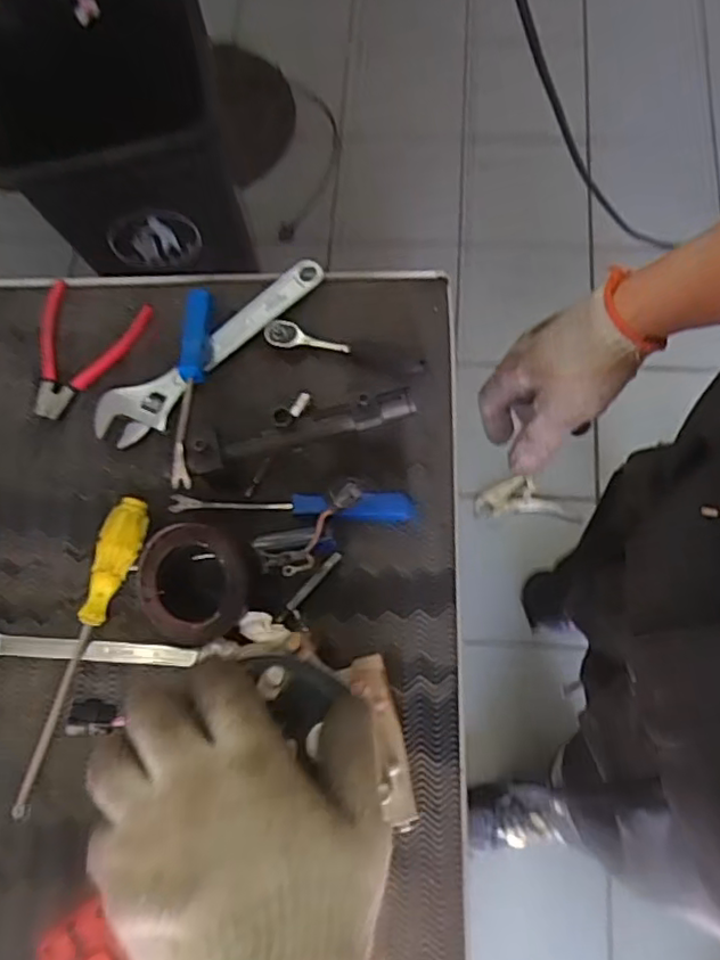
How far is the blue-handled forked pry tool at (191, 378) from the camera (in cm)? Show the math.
Edge pixels: (202, 289), (178, 491)
True size across the line of sight ≈ 17.3 cm
Apparent size = √((202 - 178)² + (491 - 289)²) = 203 px
Focal length ≈ 700 px
Distance from the camera = focal length · true size / apparent size = 700 · 17.3 / 203 = 59.7 cm
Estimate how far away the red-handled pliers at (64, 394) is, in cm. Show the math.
Edge pixels: (66, 291), (33, 409)
True size across the line of sight ≈ 10.9 cm
Apparent size = √((66 - 33)² + (409 - 291)²) = 123 px
Distance from the camera = focal length · true size / apparent size = 700 · 10.9 / 123 = 62.0 cm
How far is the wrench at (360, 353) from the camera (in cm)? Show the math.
Edge pixels: (264, 330), (424, 372)
True size across the line of sight ≈ 14.5 cm
Apparent size = √((424 - 264)² + (372 - 330)²) = 165 px
Distance from the camera = focal length · true size / apparent size = 700 · 14.5 / 165 = 61.5 cm
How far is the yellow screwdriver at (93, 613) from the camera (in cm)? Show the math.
Edge pixels: (131, 497), (23, 815)
True size across the line of sight ≈ 26.4 cm
Apparent size = √((131 - 23)² + (815 - 497)²) = 336 px
Distance from the camera = focal length · true size / apparent size = 700 · 26.4 / 336 = 55.0 cm
